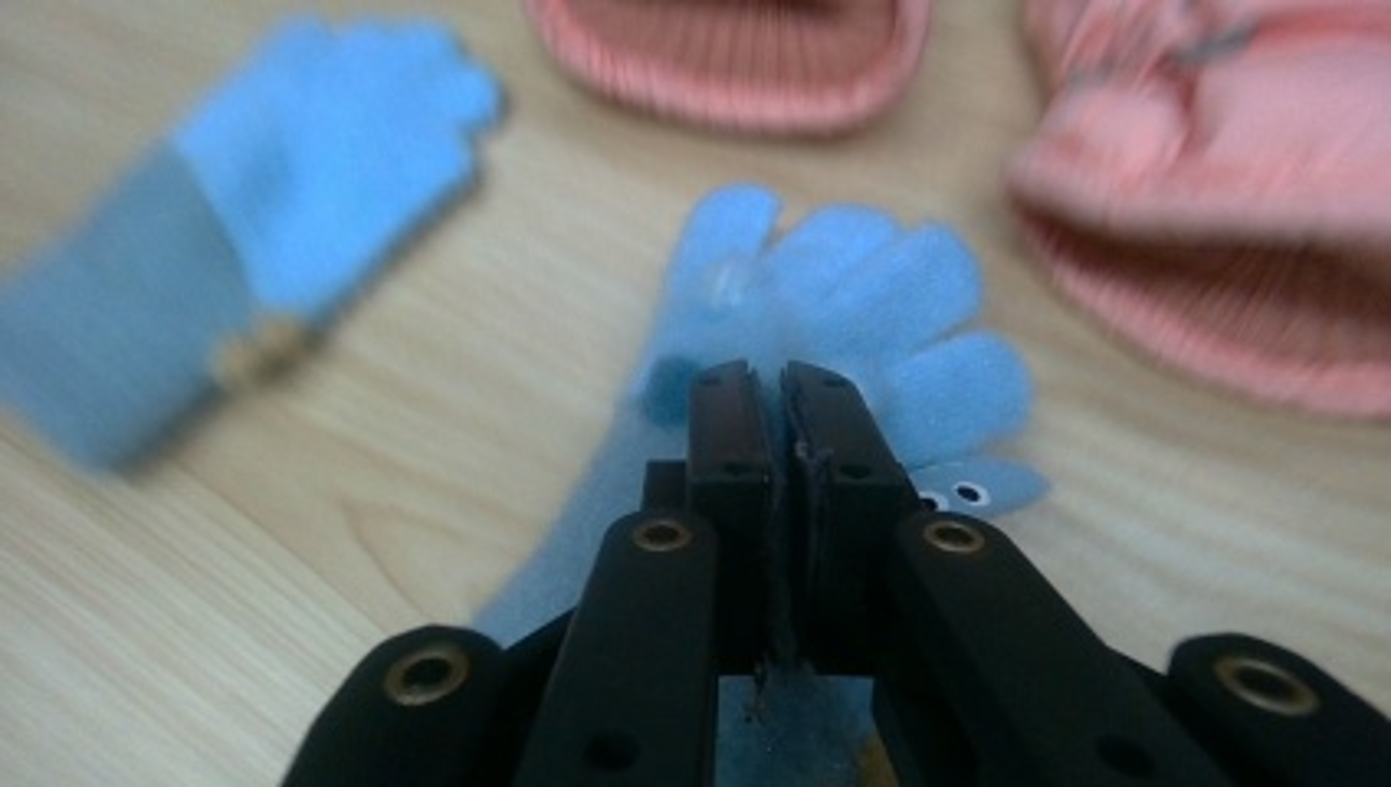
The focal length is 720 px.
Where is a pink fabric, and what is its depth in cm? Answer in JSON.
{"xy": [769, 67], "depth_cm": 16.6}
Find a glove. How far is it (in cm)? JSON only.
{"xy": [182, 293], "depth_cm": 14.8}
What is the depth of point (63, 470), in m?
0.146
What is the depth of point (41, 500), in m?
0.143
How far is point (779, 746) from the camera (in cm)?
8.6
